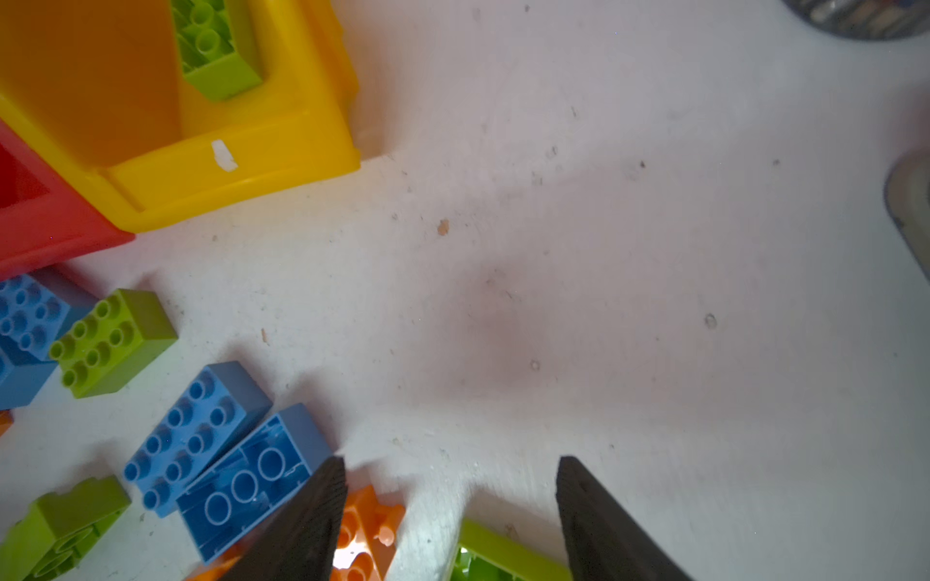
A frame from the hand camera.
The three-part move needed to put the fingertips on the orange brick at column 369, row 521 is 0.037m to the left, 0.063m down and 0.024m forward.
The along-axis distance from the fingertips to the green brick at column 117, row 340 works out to 0.074m.
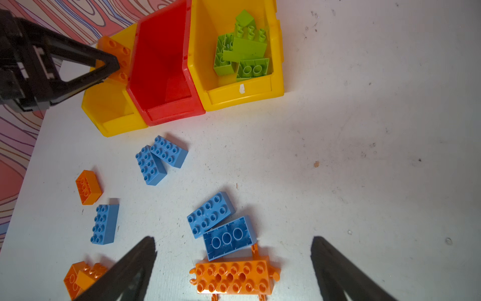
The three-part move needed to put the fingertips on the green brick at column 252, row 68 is 0.028m to the right, 0.077m up and 0.232m forward.
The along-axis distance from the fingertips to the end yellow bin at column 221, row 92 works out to 0.195m.
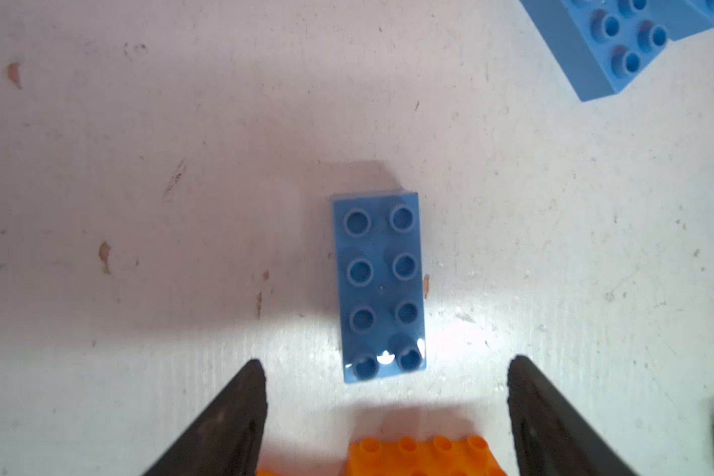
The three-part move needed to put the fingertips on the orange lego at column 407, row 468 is 0.011m to the right, 0.069m down and 0.012m forward.
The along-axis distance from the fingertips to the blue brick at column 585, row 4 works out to 0.084m.
